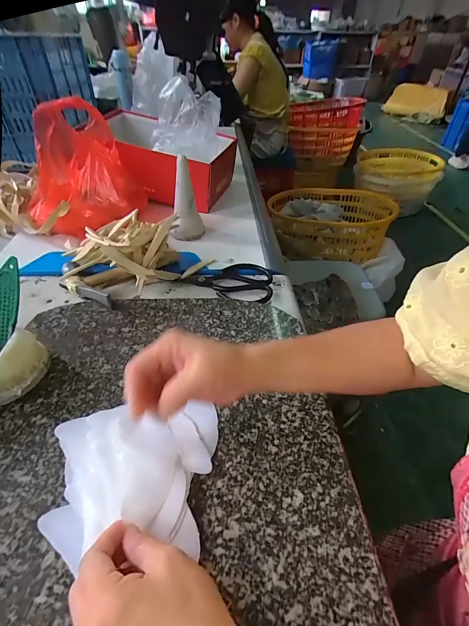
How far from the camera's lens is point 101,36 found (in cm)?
210.8

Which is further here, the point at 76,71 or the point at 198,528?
the point at 76,71

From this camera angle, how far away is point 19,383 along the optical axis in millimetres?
311

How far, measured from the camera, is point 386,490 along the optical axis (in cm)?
97.6

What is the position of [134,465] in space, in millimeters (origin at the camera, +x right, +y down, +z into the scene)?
(-87, 132, 265)

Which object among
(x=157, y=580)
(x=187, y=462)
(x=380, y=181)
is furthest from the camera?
(x=380, y=181)

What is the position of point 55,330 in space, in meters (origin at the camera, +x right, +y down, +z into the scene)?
(-0.236, 0.023, 0.403)

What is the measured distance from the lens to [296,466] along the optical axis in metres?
0.287

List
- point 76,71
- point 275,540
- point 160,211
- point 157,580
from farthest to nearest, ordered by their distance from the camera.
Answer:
point 76,71 → point 160,211 → point 275,540 → point 157,580

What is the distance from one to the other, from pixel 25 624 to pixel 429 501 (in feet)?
3.655

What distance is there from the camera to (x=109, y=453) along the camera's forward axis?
269 millimetres

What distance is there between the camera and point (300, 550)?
240 mm

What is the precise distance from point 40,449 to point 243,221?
1.788 ft

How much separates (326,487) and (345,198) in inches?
69.06

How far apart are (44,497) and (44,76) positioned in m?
0.971

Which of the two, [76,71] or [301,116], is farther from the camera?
[301,116]

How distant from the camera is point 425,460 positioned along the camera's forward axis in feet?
3.201

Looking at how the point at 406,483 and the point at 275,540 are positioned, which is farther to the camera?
the point at 406,483

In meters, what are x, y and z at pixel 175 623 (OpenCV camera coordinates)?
(-0.031, 0.162, 0.159)

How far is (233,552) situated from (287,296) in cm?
34.9

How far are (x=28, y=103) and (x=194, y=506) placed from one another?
1.050 meters

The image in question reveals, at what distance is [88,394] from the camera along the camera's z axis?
0.333 metres

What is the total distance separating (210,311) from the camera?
438 mm
